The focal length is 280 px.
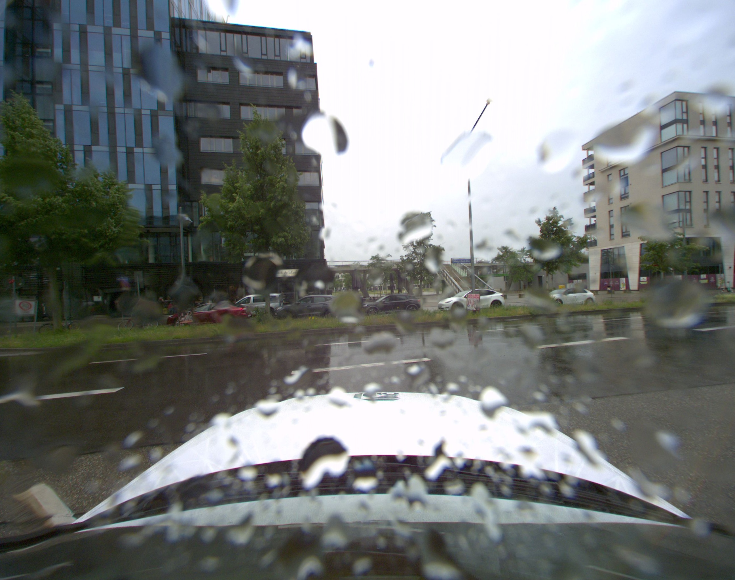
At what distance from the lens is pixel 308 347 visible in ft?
39.1

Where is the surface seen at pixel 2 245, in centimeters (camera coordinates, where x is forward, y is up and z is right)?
(1309, 201, -1761)

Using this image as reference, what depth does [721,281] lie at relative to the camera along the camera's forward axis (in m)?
36.0

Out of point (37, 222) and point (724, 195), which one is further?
point (724, 195)

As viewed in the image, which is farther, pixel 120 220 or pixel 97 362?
pixel 120 220

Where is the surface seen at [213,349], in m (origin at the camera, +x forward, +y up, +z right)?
(11.16, -2.47, -6.45)

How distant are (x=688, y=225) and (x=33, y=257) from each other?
2402 inches

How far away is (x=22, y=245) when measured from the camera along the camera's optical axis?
13.7 m

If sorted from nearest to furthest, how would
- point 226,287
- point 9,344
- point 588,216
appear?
point 9,344, point 226,287, point 588,216

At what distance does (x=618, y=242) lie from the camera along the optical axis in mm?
42663

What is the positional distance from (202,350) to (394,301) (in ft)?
36.2

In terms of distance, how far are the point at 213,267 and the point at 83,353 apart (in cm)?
1787

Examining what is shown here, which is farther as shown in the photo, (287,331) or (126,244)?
(126,244)

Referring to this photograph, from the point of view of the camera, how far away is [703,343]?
6.48 m

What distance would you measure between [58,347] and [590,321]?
98.0ft

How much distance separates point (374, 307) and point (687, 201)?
4553 cm

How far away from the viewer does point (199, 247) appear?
3338cm

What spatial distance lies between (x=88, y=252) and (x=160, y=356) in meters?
7.47

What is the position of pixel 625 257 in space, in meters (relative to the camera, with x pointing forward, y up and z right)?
(42.21, 4.77, 38.79)

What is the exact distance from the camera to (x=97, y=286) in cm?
2171

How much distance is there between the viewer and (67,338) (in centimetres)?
1204

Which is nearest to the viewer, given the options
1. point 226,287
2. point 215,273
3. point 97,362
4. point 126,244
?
point 97,362

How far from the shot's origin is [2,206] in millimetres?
11445
